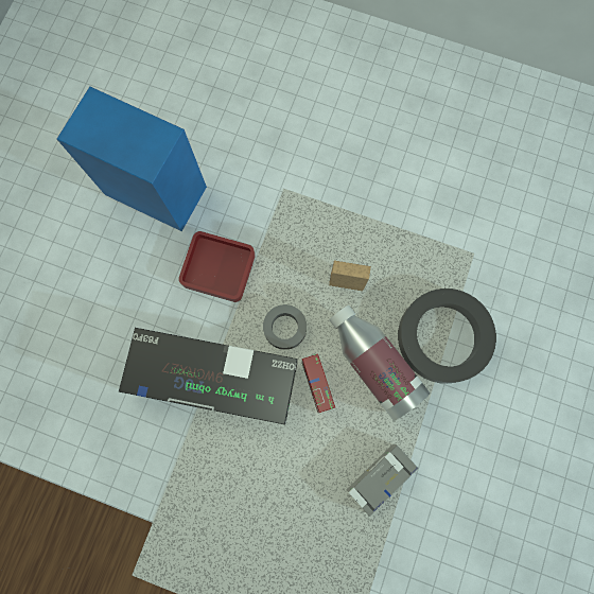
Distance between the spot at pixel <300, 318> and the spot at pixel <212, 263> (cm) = 13.4 cm
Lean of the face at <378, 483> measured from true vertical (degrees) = 90 deg
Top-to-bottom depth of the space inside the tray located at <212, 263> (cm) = 1.4 cm
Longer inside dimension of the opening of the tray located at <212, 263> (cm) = 7.1 cm
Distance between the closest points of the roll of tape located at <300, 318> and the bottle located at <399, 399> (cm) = 2.8 cm
